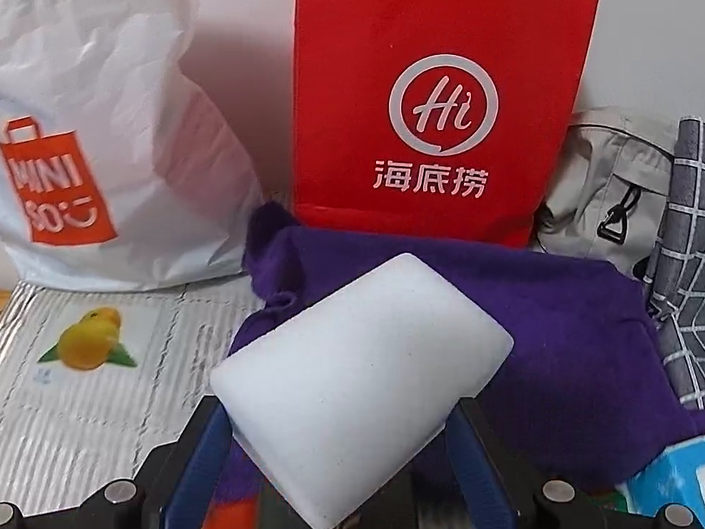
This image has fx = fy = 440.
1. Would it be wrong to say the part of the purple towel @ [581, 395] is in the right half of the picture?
no
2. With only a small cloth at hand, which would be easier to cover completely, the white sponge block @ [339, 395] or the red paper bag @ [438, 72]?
the white sponge block
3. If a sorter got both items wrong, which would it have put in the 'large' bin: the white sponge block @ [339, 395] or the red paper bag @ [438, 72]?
the white sponge block
